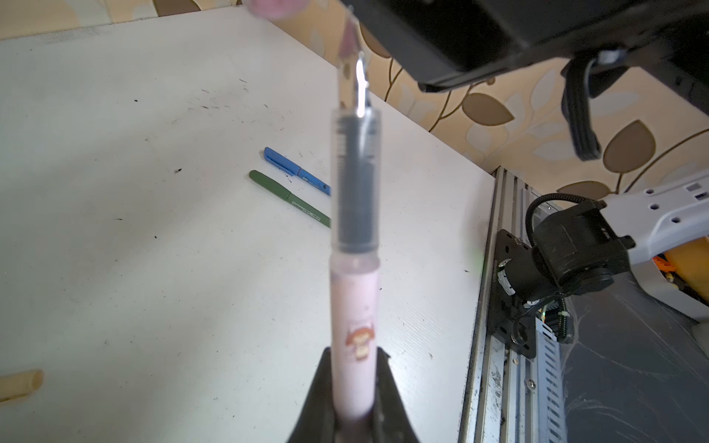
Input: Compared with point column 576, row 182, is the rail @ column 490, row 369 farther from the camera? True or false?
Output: false
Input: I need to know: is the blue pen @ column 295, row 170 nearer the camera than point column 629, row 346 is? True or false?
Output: true
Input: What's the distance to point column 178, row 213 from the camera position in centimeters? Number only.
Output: 27.5
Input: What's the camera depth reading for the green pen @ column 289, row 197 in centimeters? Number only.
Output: 32.9
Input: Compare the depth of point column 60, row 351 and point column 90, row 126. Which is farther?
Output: point column 90, row 126
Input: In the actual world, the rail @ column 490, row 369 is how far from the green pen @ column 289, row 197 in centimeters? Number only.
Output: 32.5
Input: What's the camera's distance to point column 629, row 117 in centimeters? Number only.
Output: 45.5
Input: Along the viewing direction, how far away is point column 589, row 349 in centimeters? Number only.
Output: 37.6
